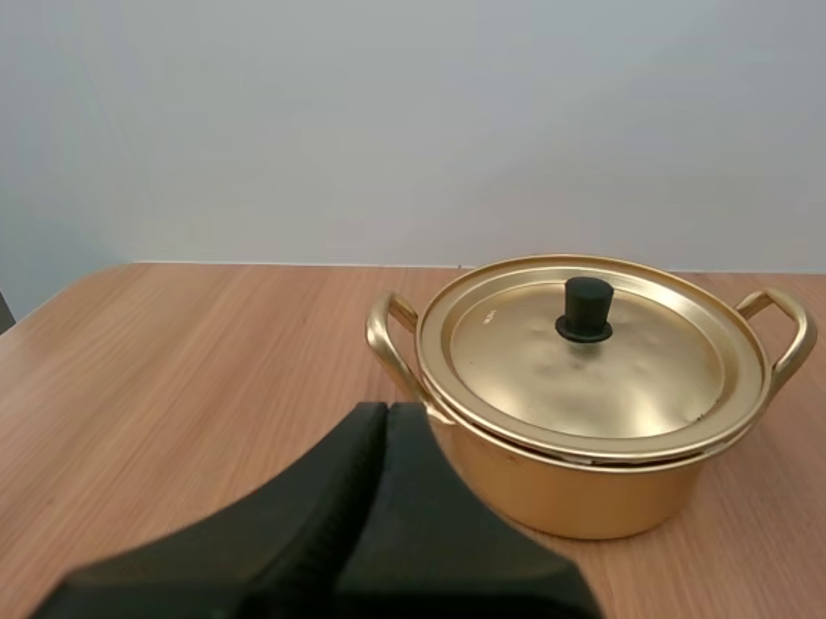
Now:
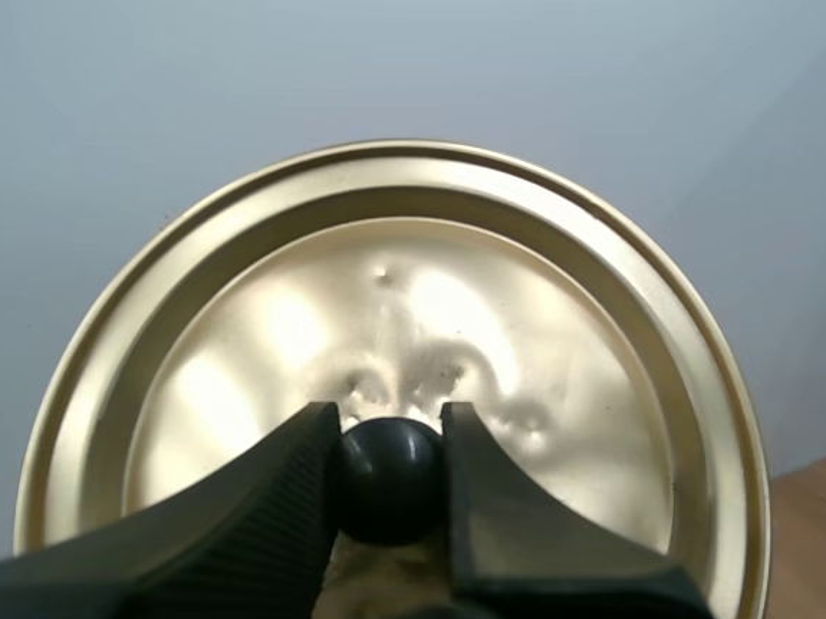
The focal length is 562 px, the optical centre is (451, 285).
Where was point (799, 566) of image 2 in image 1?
out of view
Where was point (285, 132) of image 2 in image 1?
out of view
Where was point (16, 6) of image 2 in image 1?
out of view
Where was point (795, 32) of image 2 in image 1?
out of view
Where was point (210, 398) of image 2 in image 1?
out of view
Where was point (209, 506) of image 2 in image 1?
on the gripper
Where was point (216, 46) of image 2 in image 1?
out of view
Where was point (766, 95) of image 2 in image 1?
out of view
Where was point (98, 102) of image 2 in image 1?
out of view
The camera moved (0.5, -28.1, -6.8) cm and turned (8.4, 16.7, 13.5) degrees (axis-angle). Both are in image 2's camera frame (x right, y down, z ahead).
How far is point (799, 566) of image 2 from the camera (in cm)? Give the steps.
Match in image 1: out of view, so can't triangulate
Estimated depth ≈ 57.4 cm
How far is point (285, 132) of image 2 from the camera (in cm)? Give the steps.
Match in image 1: out of view, so can't triangulate
Estimated depth ≈ 38.2 cm
